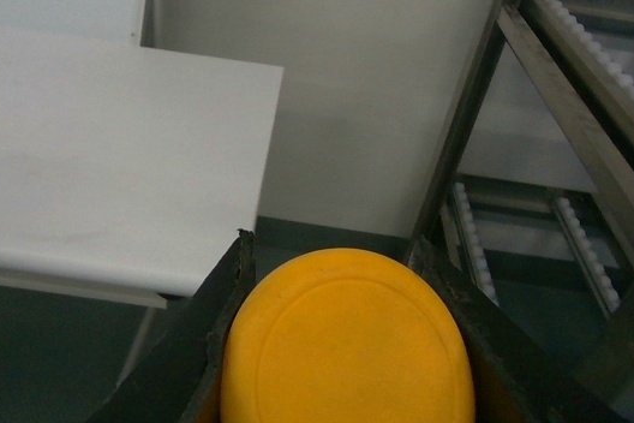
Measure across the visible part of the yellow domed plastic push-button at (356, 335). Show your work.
True size ≈ 3.5 cm
Opposite edges: (229, 335), (459, 335)
Apparent size = 459 - 229 = 230 px
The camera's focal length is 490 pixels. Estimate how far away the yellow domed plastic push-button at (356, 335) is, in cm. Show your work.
Depth = focal length · true size / apparent size = 490 · 3.5 / 230 = 7.5 cm
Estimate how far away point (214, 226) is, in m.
0.47
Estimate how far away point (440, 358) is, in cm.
7.1
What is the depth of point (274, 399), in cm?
6.6
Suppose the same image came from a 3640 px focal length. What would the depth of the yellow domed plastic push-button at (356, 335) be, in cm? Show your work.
Depth = focal length · true size / apparent size = 3640 · 3.5 / 230 = 55.4 cm
